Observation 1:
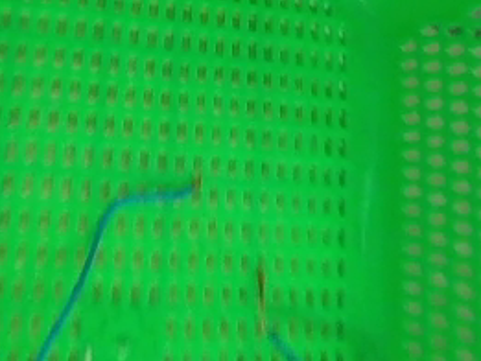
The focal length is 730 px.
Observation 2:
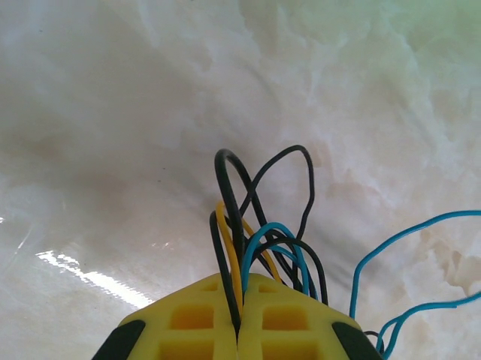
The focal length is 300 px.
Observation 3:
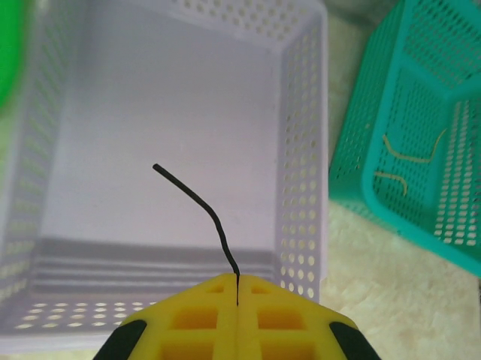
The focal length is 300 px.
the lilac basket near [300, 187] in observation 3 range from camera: 12 inches
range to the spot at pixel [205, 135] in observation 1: 11 inches
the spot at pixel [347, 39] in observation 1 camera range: 11 inches
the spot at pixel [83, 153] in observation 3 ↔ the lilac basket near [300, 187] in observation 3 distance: 9 inches
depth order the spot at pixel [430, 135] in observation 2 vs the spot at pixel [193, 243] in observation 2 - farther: the spot at pixel [430, 135] in observation 2
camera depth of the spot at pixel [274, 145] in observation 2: 5 inches
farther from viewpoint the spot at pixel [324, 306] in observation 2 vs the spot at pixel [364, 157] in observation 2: the spot at pixel [364, 157] in observation 2
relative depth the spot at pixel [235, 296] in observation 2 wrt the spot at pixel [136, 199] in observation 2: -2 inches
